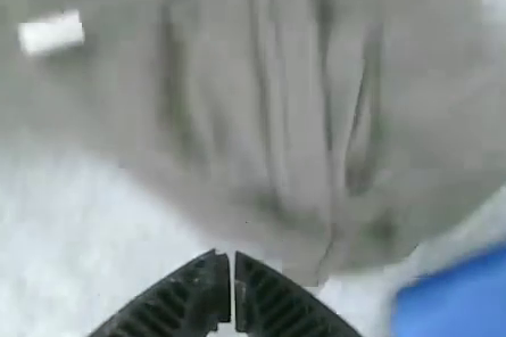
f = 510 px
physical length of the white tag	2 cm
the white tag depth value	18 cm
